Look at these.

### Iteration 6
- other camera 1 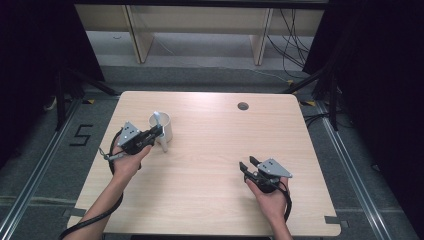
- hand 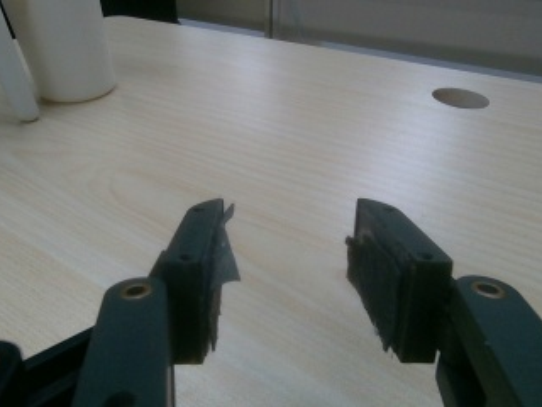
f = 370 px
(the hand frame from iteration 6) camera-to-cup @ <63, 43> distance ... 29cm

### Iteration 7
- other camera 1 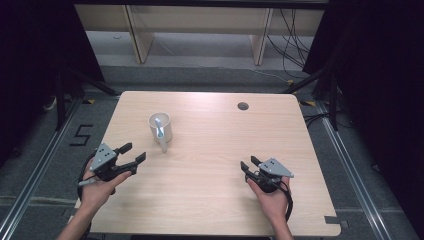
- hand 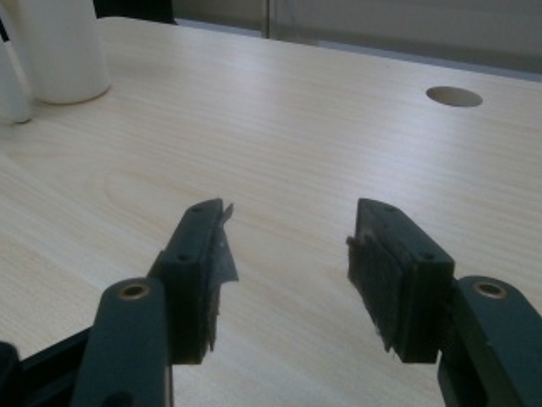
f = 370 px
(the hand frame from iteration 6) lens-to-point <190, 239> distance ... 8cm
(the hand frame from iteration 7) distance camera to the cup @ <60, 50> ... 29cm
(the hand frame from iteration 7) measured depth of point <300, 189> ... 23cm
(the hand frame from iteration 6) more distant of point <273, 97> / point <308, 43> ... point <308, 43>
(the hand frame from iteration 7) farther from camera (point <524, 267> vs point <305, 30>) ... point <305, 30>
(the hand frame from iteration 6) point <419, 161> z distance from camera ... 26cm
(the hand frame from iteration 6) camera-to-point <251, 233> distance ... 20cm
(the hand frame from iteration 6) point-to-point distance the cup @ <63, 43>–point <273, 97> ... 18cm
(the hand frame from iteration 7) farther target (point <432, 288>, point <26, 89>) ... point <26, 89>
